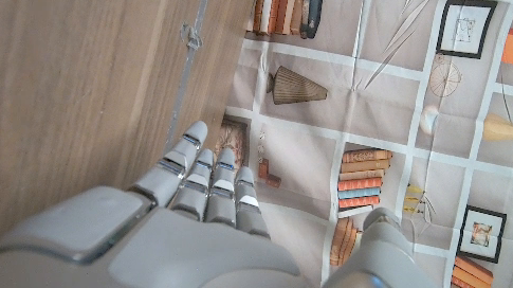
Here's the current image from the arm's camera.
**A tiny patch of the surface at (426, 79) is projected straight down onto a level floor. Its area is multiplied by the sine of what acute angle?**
1 degree

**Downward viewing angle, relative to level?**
3 degrees

